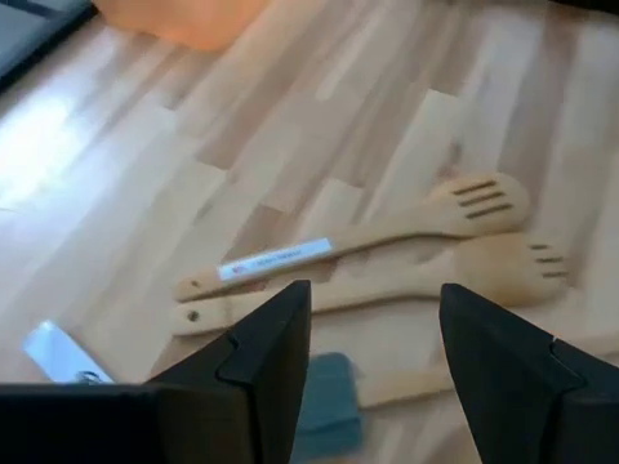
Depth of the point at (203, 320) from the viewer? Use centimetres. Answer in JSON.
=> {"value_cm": 31.7}
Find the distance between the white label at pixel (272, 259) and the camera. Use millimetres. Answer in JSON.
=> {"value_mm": 332}
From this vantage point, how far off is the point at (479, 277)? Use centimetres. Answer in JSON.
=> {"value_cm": 30.3}
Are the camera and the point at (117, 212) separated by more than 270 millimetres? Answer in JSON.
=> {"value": true}
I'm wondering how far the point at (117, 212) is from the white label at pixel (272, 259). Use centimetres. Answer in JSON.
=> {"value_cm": 15.0}
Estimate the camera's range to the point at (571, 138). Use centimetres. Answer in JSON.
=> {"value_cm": 37.6}
